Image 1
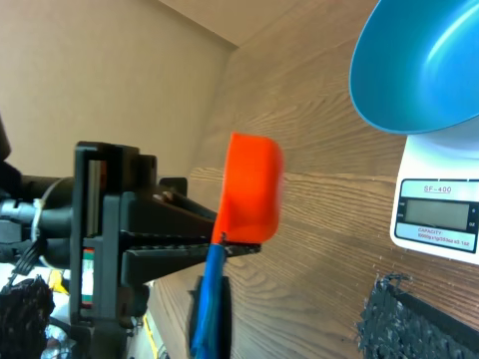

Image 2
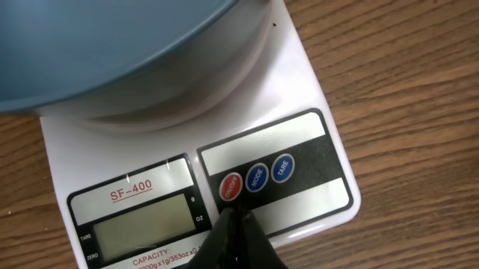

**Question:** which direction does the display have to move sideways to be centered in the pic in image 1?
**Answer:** Left.

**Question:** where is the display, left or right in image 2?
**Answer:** Left.

